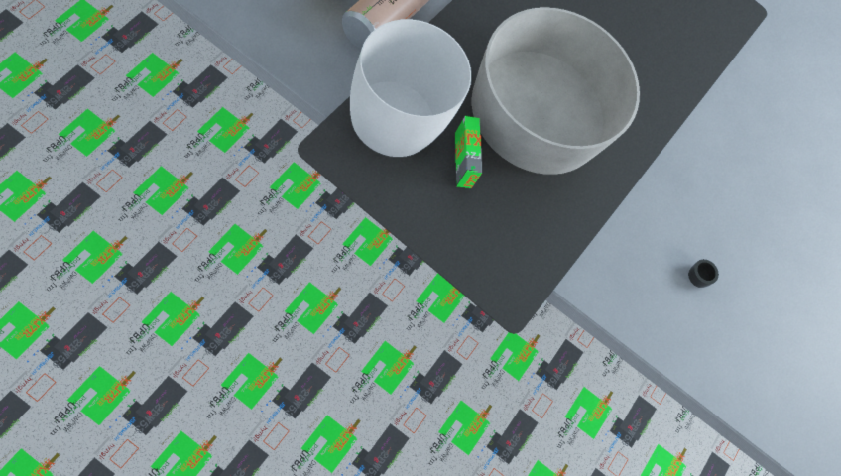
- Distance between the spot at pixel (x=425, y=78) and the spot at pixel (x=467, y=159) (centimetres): 11.3
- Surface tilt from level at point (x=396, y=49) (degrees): 86
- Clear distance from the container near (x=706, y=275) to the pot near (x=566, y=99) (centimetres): 16.6
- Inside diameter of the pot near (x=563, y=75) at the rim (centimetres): 17.7
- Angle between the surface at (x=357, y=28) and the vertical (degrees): 0
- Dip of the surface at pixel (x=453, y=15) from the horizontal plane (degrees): 0
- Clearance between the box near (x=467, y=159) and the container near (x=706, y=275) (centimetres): 26.9
